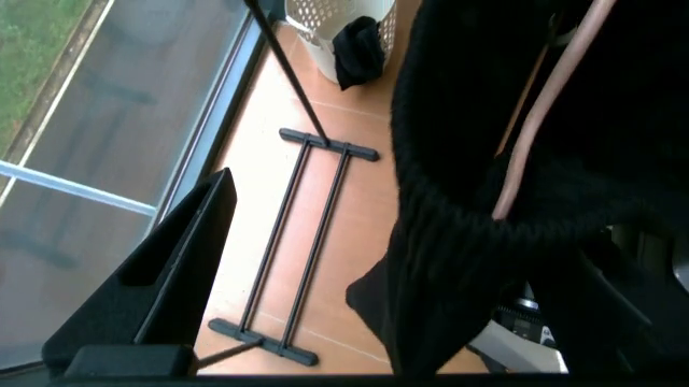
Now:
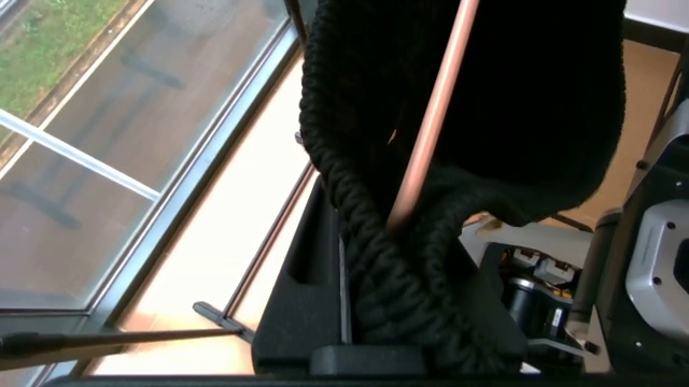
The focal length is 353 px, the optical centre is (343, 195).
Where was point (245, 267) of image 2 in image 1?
[257, 269]
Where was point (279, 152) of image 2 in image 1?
[271, 146]
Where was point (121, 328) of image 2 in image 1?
hidden
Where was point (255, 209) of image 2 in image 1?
[257, 209]
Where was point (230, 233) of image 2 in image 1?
[236, 238]
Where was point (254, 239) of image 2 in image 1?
[261, 240]
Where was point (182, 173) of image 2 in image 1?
[176, 185]
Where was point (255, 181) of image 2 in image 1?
[252, 180]
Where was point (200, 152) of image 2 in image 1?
[190, 159]
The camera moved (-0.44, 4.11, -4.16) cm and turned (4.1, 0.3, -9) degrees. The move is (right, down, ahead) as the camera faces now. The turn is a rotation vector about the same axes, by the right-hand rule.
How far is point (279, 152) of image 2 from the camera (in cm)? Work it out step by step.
Match in image 1: (271, 146)
Lens distortion: small
With the camera's turn undone = (271, 146) rotated by (-4.1, -0.3, 9) degrees = (276, 161)
Disparity in y = 161 - 152 = 9 px, too small to triangulate
Estimated depth ≈ 140.7 cm
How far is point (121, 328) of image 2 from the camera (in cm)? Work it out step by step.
Match in image 1: hidden, so can't triangulate
Estimated depth ≈ 121.0 cm
